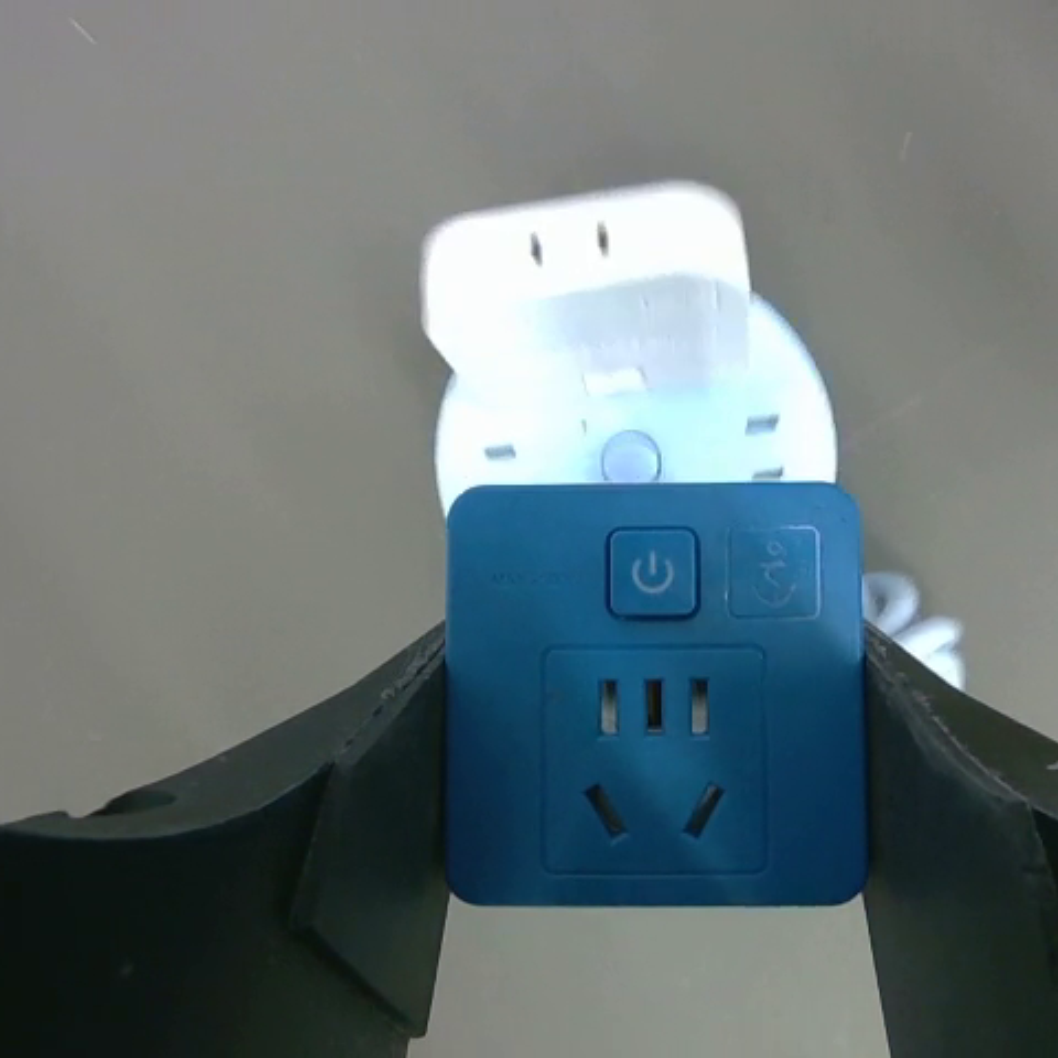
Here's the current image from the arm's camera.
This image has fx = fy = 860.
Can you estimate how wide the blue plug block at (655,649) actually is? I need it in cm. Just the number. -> 5.7
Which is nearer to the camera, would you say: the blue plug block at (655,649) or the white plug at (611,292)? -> blue plug block
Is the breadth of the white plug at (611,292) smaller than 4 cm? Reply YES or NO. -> NO
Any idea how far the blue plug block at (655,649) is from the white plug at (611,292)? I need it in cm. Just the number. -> 7.8
